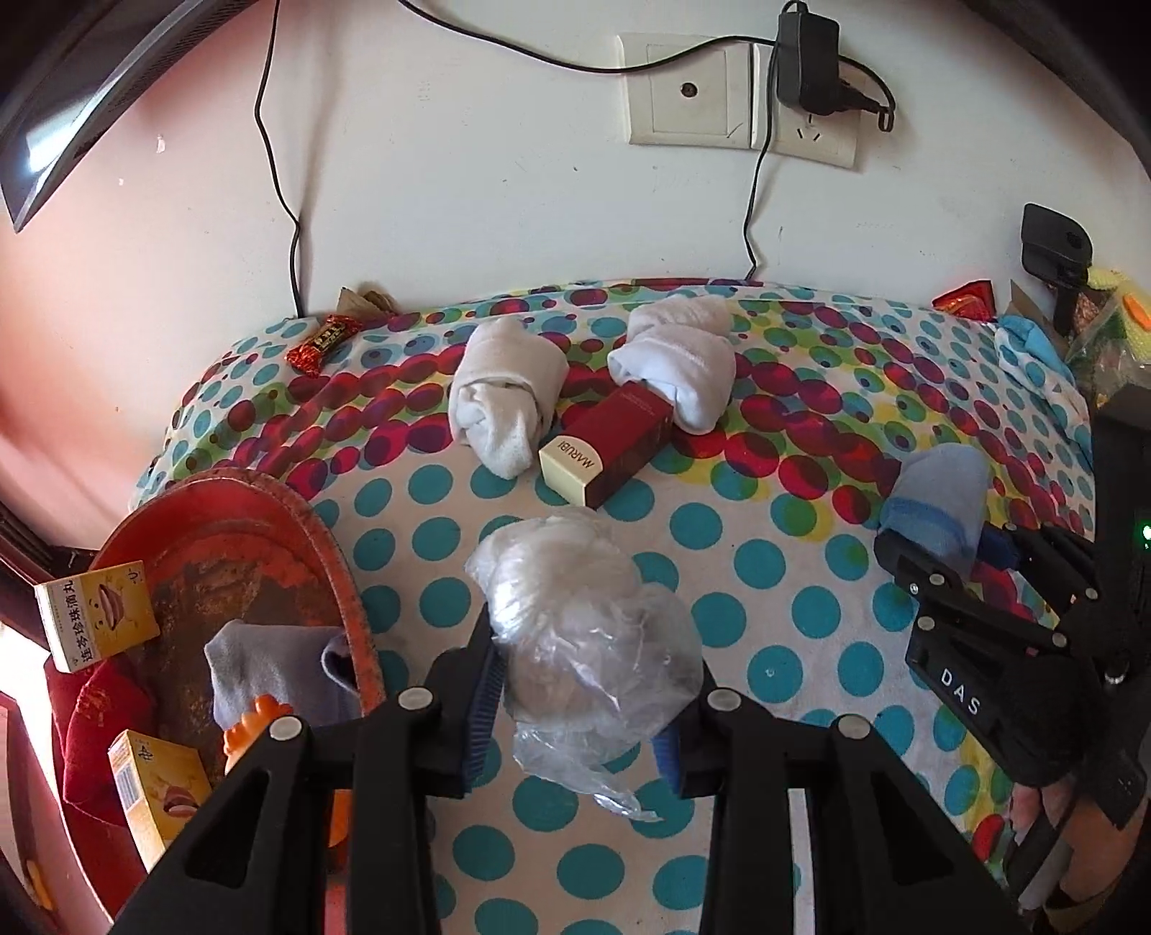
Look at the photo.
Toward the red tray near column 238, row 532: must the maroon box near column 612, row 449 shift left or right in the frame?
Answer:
left
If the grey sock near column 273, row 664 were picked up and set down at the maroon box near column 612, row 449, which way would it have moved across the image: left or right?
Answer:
right
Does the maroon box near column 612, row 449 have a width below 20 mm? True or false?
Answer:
false
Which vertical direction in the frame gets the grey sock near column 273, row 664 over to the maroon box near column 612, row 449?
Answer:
up
